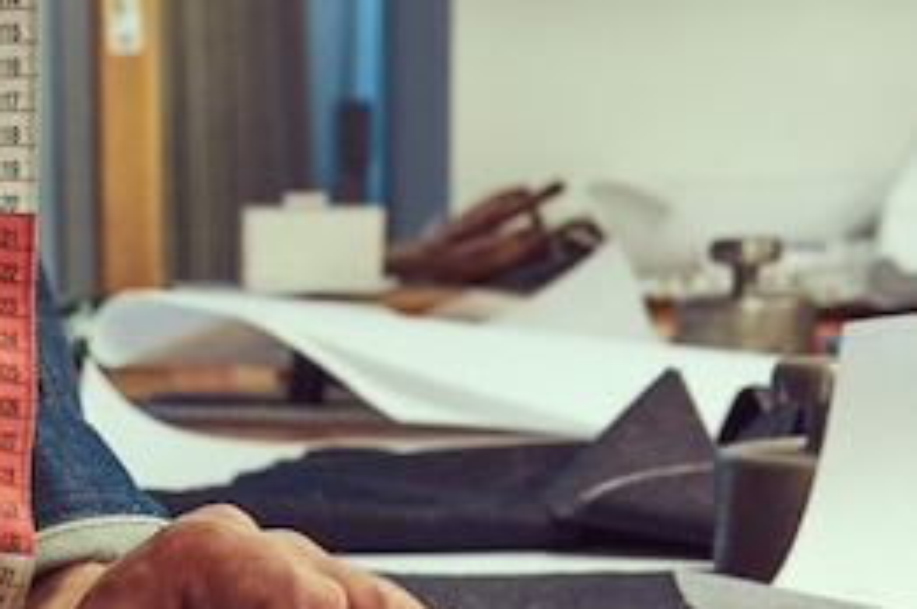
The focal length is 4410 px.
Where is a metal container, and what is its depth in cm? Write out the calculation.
Location: (771, 474)
Edge pixels: (733, 572), (817, 355)
Span in pixels = √((817 - 733)² + (572 - 355)²) = 233 px
True span ≈ 7.7 cm
Distance from the camera = focal length · true span / span in pixels = 4410 · 7.7 / 233 = 145.7 cm
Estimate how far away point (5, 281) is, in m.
1.370
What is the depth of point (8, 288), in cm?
136.9
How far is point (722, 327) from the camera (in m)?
1.996
